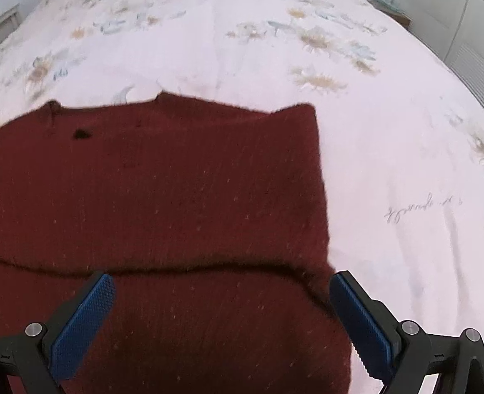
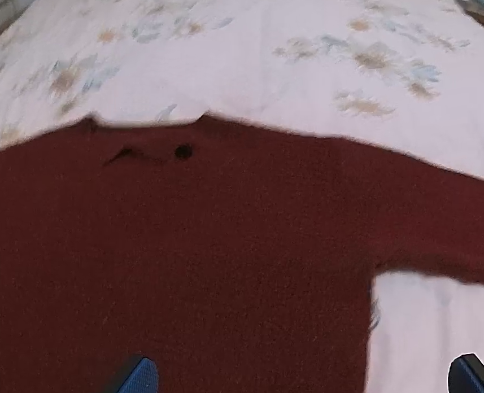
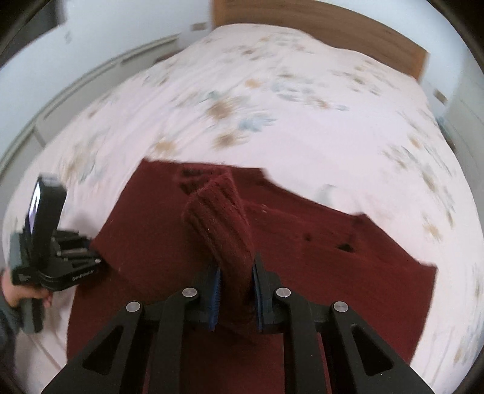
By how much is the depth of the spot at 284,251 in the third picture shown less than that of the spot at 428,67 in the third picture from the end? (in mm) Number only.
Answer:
255
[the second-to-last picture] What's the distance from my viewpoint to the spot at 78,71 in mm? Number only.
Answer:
614
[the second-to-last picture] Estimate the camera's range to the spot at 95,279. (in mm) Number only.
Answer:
310
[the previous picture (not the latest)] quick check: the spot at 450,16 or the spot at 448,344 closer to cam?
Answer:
spot at 448,344
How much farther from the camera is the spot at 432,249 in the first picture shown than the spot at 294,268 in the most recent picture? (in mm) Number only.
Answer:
28
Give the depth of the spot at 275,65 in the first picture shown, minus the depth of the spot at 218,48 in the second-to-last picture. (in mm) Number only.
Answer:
-257
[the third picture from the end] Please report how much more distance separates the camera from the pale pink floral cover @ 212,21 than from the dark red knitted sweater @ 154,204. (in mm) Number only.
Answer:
249
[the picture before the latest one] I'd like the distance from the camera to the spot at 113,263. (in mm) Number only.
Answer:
319
